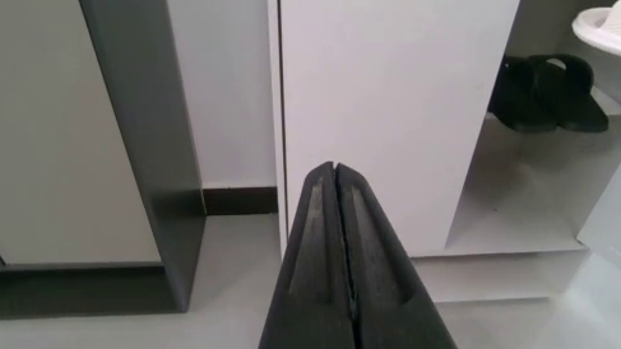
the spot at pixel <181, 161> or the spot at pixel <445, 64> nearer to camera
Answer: The spot at pixel <445, 64>.
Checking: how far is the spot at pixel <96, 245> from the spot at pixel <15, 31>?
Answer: 26.7 cm.
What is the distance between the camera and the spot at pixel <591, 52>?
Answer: 57.0 cm.
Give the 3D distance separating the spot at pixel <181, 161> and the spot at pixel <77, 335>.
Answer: 29.7 cm.
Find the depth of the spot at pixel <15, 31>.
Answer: 36.4 cm.
